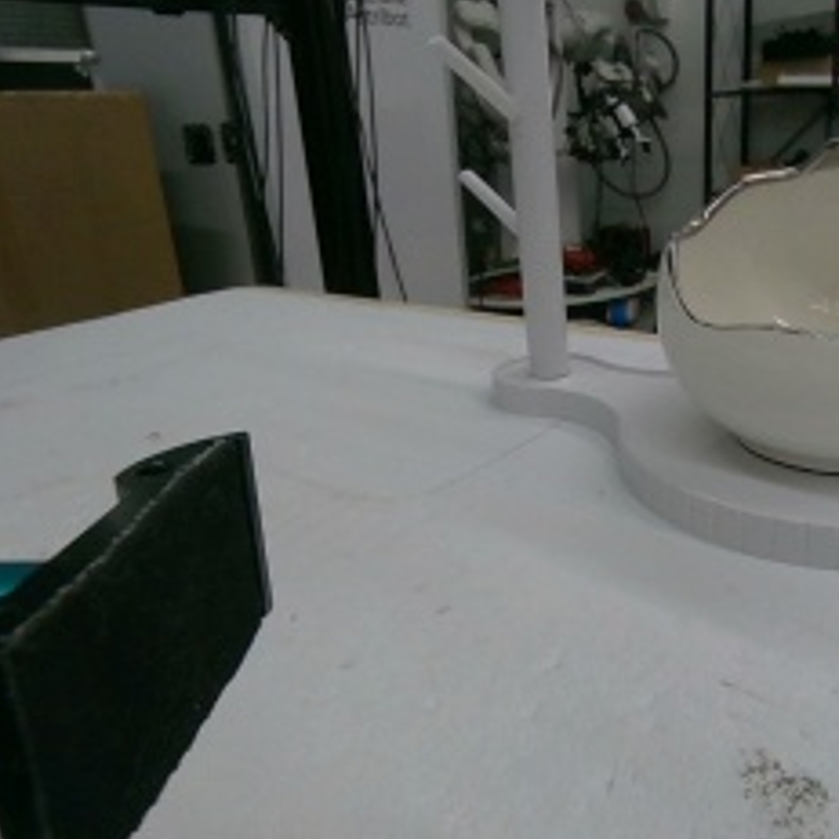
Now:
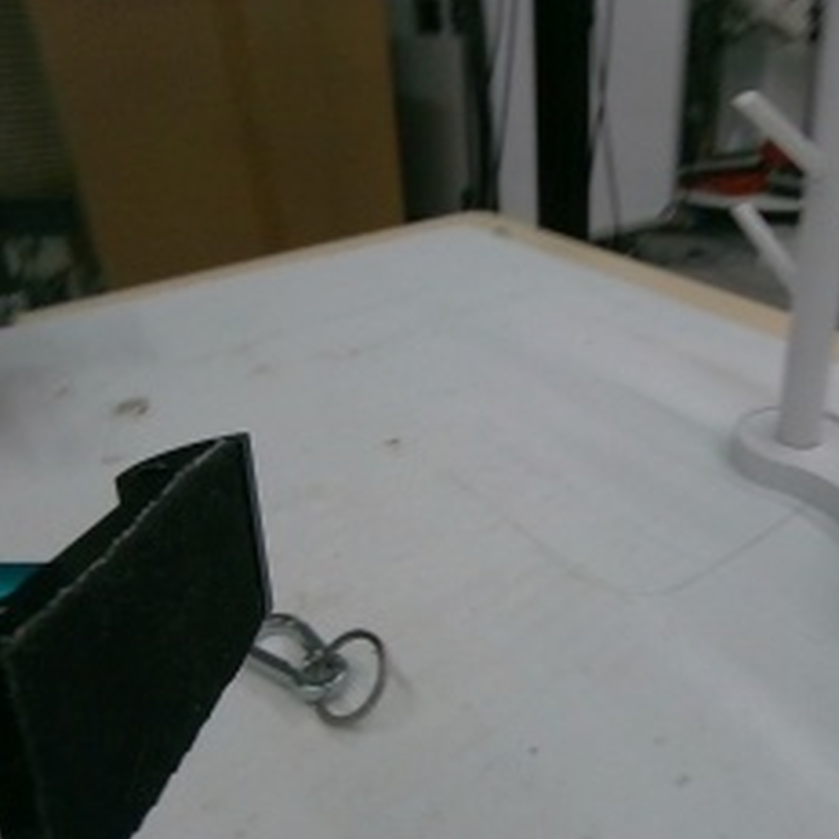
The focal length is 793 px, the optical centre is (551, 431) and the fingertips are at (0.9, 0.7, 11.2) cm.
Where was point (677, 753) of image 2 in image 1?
[437, 593]
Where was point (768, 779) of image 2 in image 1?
[524, 594]
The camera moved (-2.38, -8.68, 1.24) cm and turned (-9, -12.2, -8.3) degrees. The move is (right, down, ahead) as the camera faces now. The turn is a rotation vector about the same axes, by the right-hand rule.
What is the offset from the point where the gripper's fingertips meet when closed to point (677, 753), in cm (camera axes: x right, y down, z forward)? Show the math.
Same point in image 1: (437, 593)
Lens distortion: small
Corrected for the turn = (437, 593) rotated by (9, 12.2, 8.3) degrees = (594, 460)
Shift in y = 460 - 753 = -293 px
Pixels from centre = 460 - 431 = 29 px
Depth = (focal length × move down - pixels from centre × move ahead) / shift = (793 × (-8.68) - 29 × 1.24) / (-293) = (-6883.24 - 35.96) / (-293) = -6919.2 / (-293) = 23.6 cm
Right of the camera = (x - centre x) × depth / focal length = (677 - 551) × 23.6 / 793 = 3.7 cm
Down from the camera = (y - centre y) × depth / focal length = (753 - 431) × 23.6 / 793 = 9.6 cm
Offset = (right, down, depth) - fingertips = (3.7, 9.6, 23.6) - (0.9, 0.7, 11.2) = (2.8, 8.9, 12.4) cm
Between the fingers? no
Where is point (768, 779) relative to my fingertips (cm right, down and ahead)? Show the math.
Same point in image 1: (524, 594)
Lens distortion: small
Corrected for the turn = (524, 594) rotated by (9, 12.2, 8.3) degrees = (679, 475)
Shift in y = 475 - 779 = -304 px
Pixels from centre = 475 - 431 = 44 px
Depth = (focal length × move down - pixels from centre × move ahead) / shift = (793 × (-8.68) - 44 × 1.24) / (-304) = (-6883.24 - 54.56) / (-304) = -6937.8 / (-304) = 22.8 cm
Right of the camera = (x - centre x) × depth / focal length = (768 - 551) × 22.8 / 793 = 6.2 cm
Down from the camera = (y - centre y) × depth / focal length = (779 - 431) × 22.8 / 793 = 10.0 cm
Offset = (right, down, depth) - fingertips = (6.2, 10.0, 22.8) - (0.9, 0.7, 11.2) = (5.3, 9.3, 11.6) cm
Between the fingers? no
